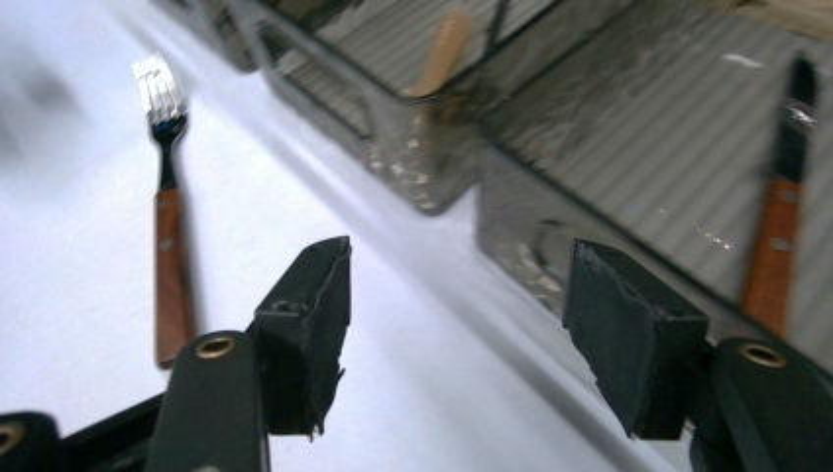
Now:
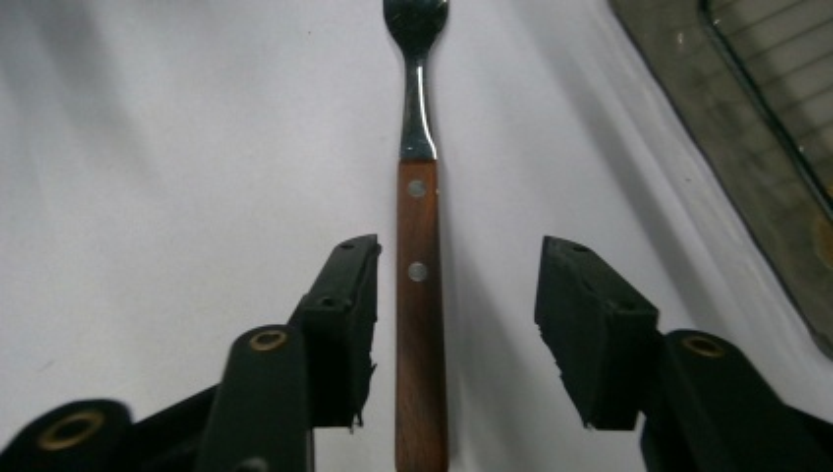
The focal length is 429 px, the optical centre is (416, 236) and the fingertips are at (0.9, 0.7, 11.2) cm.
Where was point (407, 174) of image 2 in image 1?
[158, 198]
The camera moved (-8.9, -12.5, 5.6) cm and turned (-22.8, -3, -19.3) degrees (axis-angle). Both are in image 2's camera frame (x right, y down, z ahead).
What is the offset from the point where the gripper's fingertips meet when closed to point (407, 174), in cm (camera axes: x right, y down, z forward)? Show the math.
Same point in image 1: (158, 198)
Lens distortion: small
Without the rotation = (158, 198) rotated by (22.8, 3, 19.3) degrees = (209, -81)
Disparity in y = -81 - 174 = -255 px
Pixels from centre = -81 - 236 = -317 px
Depth = (focal length * move down - pixels from centre * move ahead) / disparity = (429 * (-12.5) - (-317) * 5.6) / (-255) = (-5362.5 - (-1775.2)) / (-255) = -3587.3 / (-255) = 14.1 cm
Right of the camera = (x - centre x) * depth / focal length = (407 - 416) * 14.1 / 429 = -0.3 cm
Down from the camera = (y - centre y) * depth / focal length = (174 - 236) * 14.1 / 429 = -2.0 cm
Offset = (right, down, depth) - fingertips = (-0.3, -2.0, 14.1) - (0.9, 0.7, 11.2) = (-1.2, -2.7, 2.9) cm
Between the fingers? no
